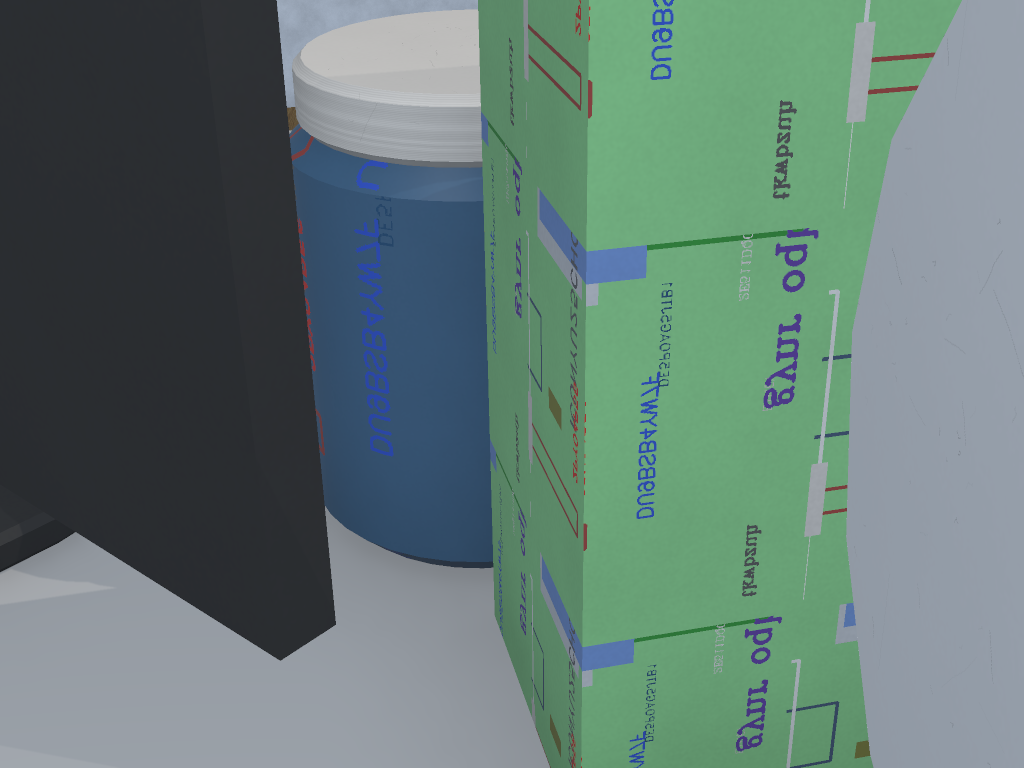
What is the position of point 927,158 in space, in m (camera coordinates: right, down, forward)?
(0.037, -0.020, 0.121)

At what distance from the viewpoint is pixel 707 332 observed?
197 millimetres

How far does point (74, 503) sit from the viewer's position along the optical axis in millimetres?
164

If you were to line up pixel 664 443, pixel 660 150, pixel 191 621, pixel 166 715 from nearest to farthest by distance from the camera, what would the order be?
pixel 660 150
pixel 664 443
pixel 166 715
pixel 191 621

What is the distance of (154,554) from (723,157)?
0.298 feet

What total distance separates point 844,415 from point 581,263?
51 mm

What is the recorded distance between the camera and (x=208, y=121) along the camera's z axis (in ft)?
0.386

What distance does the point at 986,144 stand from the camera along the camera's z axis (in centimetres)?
10.9

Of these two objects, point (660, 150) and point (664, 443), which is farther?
point (664, 443)

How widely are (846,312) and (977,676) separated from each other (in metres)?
0.093

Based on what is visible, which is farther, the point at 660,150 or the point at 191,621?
the point at 191,621

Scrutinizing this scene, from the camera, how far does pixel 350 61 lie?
28.7 cm

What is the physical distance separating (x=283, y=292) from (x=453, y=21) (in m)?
0.204

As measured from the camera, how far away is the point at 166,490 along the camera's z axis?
14.7cm

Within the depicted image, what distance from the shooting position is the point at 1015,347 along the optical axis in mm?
105

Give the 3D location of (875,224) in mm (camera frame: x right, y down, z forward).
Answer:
(36, -16, 136)

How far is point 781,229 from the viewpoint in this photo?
192 millimetres

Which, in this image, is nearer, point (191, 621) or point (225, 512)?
point (225, 512)

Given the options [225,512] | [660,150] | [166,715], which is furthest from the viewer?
[166,715]

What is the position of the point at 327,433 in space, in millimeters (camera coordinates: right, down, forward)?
(-43, 11, 314)

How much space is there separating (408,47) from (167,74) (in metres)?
0.184

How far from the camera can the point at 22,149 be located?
0.141 m

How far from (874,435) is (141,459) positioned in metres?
0.078
